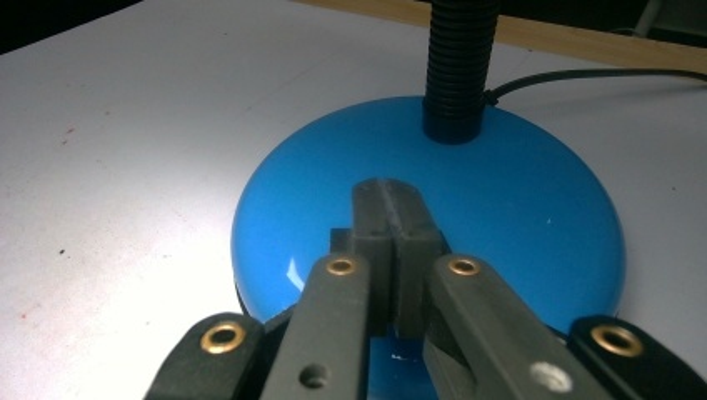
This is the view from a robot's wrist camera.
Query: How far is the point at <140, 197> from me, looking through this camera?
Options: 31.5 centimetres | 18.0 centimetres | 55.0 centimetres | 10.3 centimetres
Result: 18.0 centimetres
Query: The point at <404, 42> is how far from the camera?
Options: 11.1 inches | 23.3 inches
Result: 11.1 inches
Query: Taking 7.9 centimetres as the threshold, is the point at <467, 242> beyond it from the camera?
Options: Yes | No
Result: Yes
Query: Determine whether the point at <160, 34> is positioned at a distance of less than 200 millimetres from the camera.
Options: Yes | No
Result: No
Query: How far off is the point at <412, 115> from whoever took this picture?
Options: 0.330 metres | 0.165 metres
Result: 0.165 metres
